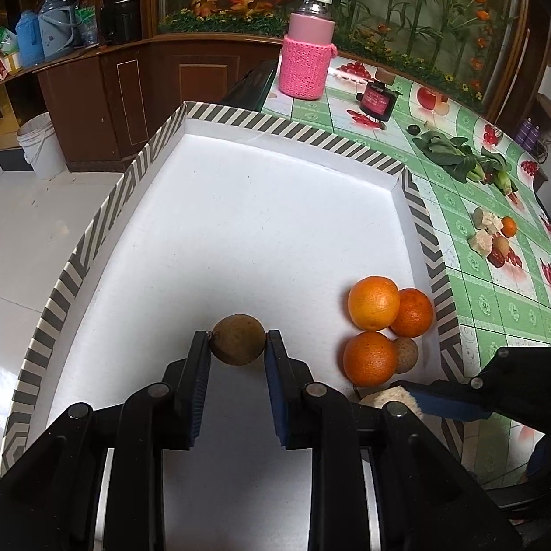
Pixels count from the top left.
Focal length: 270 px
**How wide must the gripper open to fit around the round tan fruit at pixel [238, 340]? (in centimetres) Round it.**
2 centimetres.

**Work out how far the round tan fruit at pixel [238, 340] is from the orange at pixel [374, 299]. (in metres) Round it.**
0.08 metres.

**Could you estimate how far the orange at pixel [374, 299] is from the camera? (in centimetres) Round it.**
13 centimetres.

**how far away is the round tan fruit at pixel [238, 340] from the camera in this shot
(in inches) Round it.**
4 inches.

